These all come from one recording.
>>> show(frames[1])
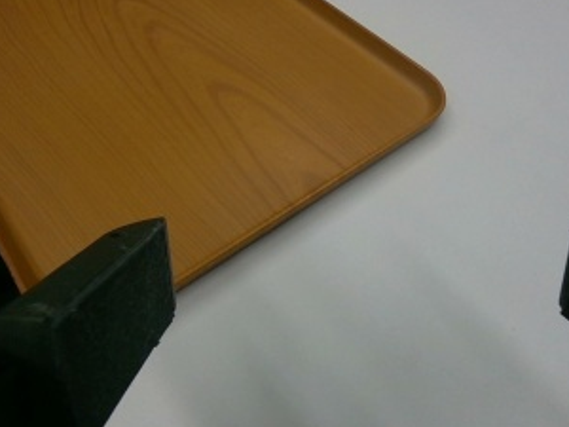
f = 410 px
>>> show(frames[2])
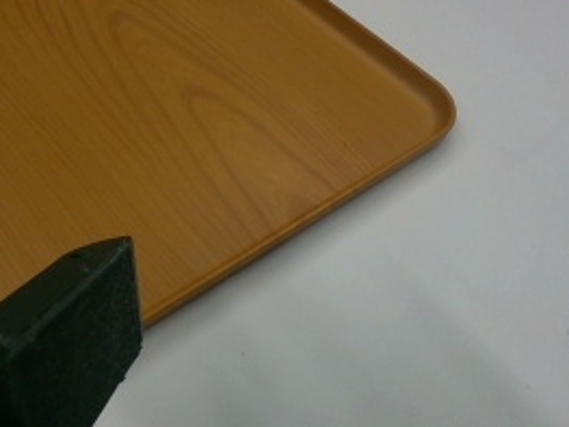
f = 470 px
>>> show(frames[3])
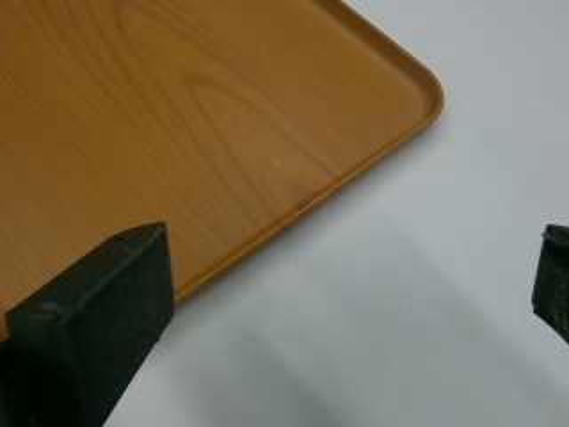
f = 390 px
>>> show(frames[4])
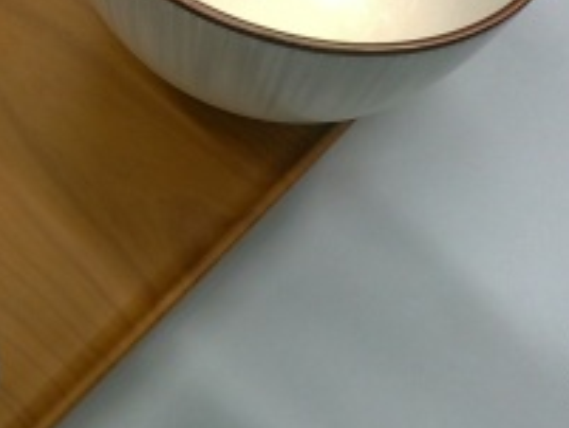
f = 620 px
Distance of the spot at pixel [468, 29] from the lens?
122 millimeters.
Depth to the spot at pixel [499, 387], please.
168 millimeters.
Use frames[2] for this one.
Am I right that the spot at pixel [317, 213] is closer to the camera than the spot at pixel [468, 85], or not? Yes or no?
Yes.
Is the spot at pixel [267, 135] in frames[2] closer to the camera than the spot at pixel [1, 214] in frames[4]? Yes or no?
No.
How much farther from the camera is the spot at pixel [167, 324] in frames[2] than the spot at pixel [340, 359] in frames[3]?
31 millimeters.
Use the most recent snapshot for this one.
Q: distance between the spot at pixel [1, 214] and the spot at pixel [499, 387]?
138 millimeters.
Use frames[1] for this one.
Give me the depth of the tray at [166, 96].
272 millimeters.
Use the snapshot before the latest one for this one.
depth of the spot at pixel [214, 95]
231 millimeters.
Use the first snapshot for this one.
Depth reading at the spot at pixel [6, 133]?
254 millimeters.
